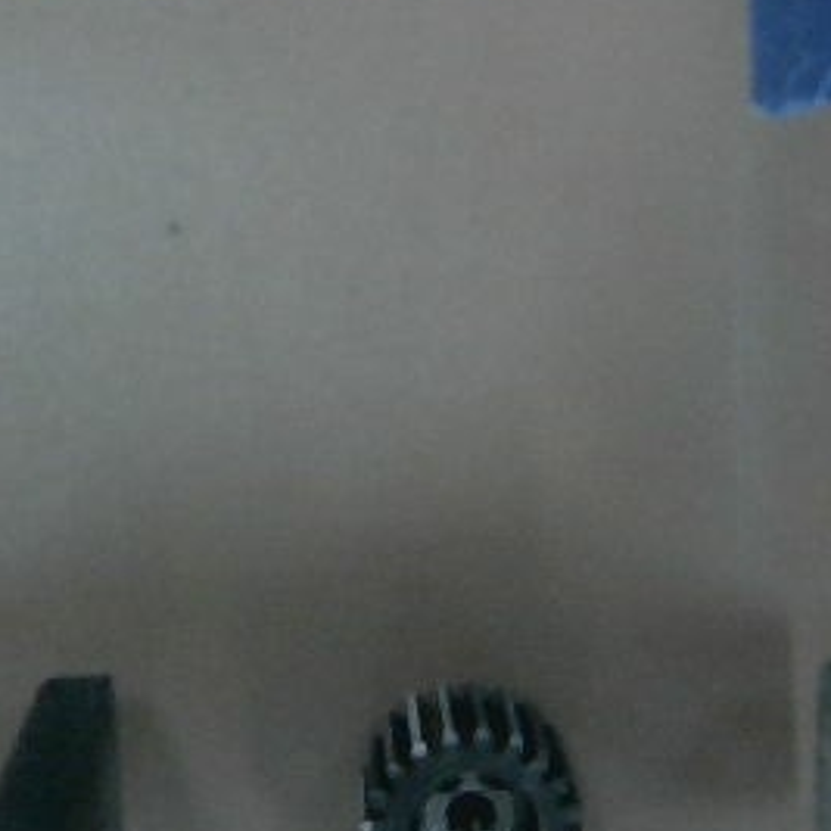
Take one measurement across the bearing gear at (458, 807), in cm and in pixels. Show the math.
True size ≈ 2.1 cm
Edge pixels: (365, 807), (577, 807)
Size in the image = 577 - 365 = 212 px
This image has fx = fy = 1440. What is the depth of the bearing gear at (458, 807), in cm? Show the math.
Depth = focal length · true size / size in the image = 1440 · 2.1 / 212 = 14.3 cm
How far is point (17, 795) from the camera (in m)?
0.126
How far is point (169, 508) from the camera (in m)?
0.146
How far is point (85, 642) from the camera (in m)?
0.148
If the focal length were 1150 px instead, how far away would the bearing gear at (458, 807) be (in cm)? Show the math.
Depth = focal length · true size / size in the image = 1150 · 2.1 / 212 = 11.4 cm
